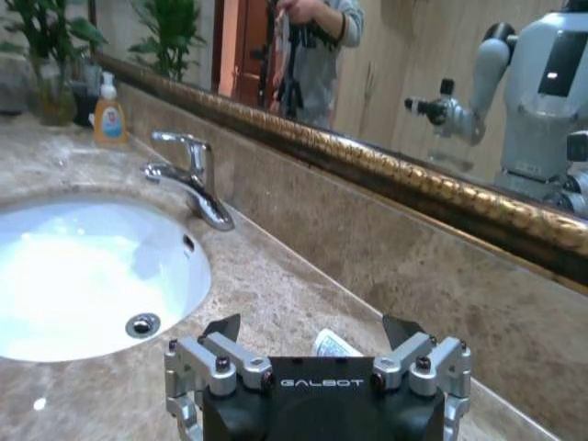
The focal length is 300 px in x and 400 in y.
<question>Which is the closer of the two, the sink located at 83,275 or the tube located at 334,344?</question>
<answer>the tube</answer>
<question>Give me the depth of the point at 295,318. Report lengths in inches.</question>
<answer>roughly 16.2 inches</answer>
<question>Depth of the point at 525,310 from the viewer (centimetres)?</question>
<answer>roughly 32.9 centimetres</answer>
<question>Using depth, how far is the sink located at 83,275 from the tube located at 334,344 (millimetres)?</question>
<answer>roughly 443 millimetres</answer>
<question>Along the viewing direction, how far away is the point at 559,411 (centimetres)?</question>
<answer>roughly 31.8 centimetres</answer>
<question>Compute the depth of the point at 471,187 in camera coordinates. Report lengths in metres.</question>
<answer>roughly 0.343 metres</answer>
